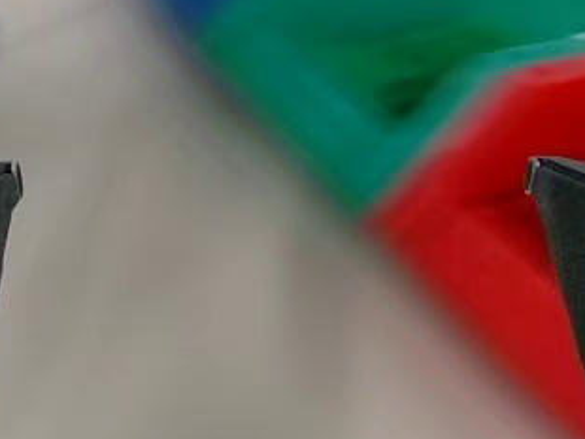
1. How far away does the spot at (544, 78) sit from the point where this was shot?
~228 mm
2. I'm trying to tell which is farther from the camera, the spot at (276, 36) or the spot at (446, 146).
the spot at (276, 36)
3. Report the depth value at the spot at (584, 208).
~92 mm
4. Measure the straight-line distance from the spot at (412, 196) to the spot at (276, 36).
~94 mm
